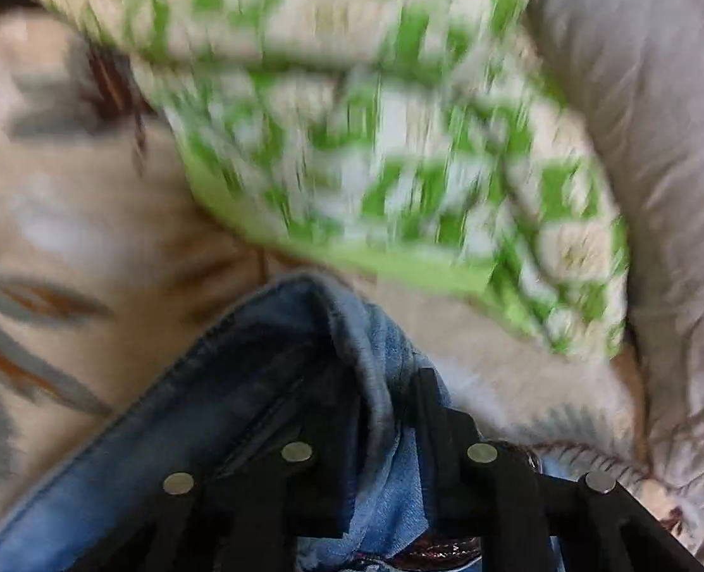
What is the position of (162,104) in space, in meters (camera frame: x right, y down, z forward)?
(-0.102, -0.094, 0.172)

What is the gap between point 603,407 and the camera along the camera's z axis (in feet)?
0.749

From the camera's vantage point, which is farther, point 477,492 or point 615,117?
point 615,117

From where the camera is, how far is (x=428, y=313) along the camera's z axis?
0.202 meters

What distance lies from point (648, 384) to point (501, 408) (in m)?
0.169

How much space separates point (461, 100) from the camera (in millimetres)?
192

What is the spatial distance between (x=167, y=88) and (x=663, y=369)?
38.3 cm

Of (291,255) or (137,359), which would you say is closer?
(137,359)

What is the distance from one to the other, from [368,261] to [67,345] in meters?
0.145

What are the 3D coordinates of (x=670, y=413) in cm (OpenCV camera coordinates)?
(24.4, 10.3, 21.5)

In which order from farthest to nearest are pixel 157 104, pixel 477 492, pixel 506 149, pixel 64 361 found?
pixel 506 149
pixel 157 104
pixel 64 361
pixel 477 492

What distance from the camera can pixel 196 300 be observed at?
15.5 centimetres

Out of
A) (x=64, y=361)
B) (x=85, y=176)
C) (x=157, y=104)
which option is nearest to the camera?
(x=64, y=361)

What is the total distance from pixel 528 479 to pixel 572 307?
196 mm

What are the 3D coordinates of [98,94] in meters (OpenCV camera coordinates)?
(-0.145, -0.104, 0.164)

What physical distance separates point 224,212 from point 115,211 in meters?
0.053

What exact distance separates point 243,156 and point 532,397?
0.207m

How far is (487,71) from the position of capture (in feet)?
0.643

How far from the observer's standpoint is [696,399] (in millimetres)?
191

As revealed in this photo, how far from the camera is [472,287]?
0.211m

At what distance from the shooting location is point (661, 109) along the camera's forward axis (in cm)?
16.2

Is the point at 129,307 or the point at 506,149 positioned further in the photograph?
the point at 506,149

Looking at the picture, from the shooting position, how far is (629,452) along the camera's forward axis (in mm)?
222
